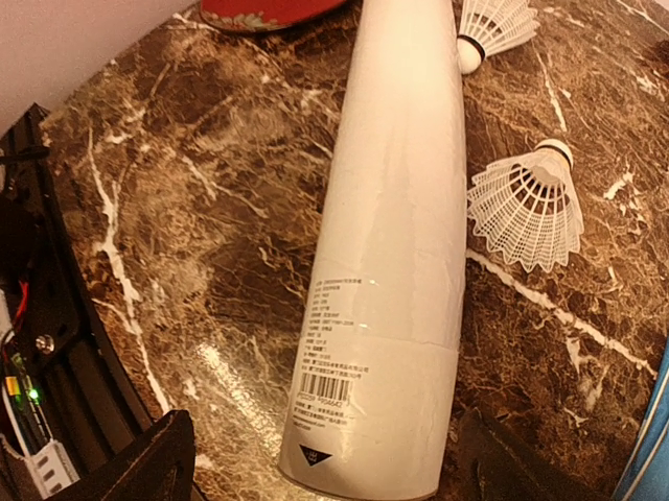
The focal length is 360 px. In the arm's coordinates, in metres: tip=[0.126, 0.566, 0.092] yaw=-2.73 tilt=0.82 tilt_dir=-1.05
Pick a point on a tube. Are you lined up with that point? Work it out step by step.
Tube: at (370, 402)
Spot straight below the gripper: (331, 426)
Offset right in the image ≈ 0.013 m
Offset up in the image ≈ 0.009 m
Image right, in the arm's axes = (cos(yaw), sin(yaw)) = (cos(-2.73), sin(-2.73)) = (-0.916, -0.400)
Image up, in the arm's axes = (-sin(yaw), cos(yaw)) = (0.400, -0.916)
Move = offset right × image right + offset up × image up = 0.013 × (-0.916, -0.400) + 0.009 × (0.400, -0.916) = (-0.008, -0.013) m
Goal = tip + move = (0.126, 0.566) + (-0.008, -0.013) = (0.118, 0.553) m
Distance to move = √((-0.008)² + (-0.013)²) = 0.015 m
Lined up (within 0.02 m)? 0.015 < 0.02, so yes
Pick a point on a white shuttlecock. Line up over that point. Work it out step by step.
White shuttlecock: at (524, 200)
Spot straight below the gripper: (331, 426)
Offset right in the image ≈ 0.108 m
Offset up in the image ≈ 0.109 m
Image right, in the arm's axes = (cos(yaw), sin(yaw)) = (cos(-2.73), sin(-2.73)) = (-0.916, -0.400)
Image up, in the arm's axes = (-sin(yaw), cos(yaw)) = (0.400, -0.916)
Move = offset right × image right + offset up × image up = 0.108 × (-0.916, -0.400) + 0.109 × (0.400, -0.916) = (-0.055, -0.143) m
Goal = tip + move = (0.126, 0.566) + (-0.055, -0.143) = (0.071, 0.423) m
Distance to move = √((-0.055)² + (-0.143)²) = 0.153 m
Already lined up (within 0.02 m)? 0.153 ≥ 0.02, so no
